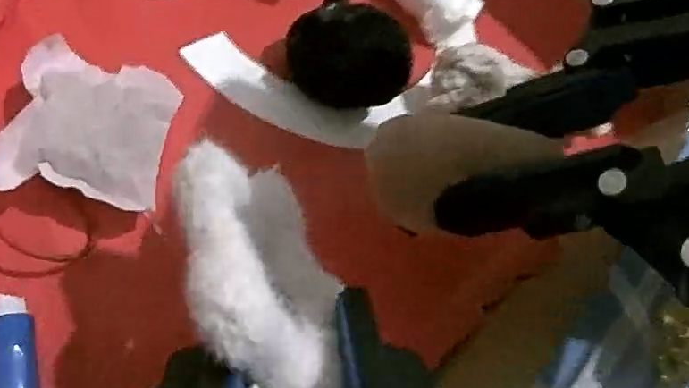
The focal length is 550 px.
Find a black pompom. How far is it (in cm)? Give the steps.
Pixel: (348, 55)
Opposite edges: (286, 51), (411, 51)
Apparent size = 411 − 286 = 125 px
True size ≈ 4.2 cm
Distance = focal length × true size ÷ apparent size = 550 × 4.2 ÷ 125 = 18.5 cm
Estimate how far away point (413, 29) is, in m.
0.22
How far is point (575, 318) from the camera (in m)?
0.13
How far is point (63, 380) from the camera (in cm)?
13.0
